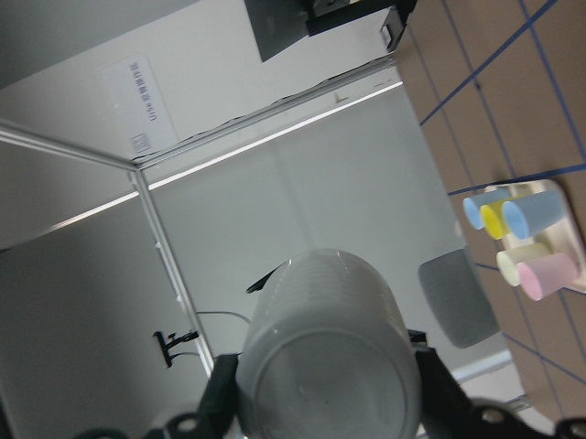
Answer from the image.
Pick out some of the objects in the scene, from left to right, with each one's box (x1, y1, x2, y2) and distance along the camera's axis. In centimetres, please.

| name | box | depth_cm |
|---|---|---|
| aluminum frame | [0, 55, 396, 377] | 81.1 |
| white paper sign | [100, 54, 177, 156] | 257.4 |
| black metal bracket | [153, 331, 199, 368] | 135.3 |
| blue cup | [462, 188, 511, 230] | 95.7 |
| yellow cup | [481, 197, 519, 240] | 86.2 |
| white tray | [485, 179, 586, 294] | 78.7 |
| blue cup | [503, 190, 566, 240] | 73.1 |
| pink cup | [517, 253, 580, 301] | 77.7 |

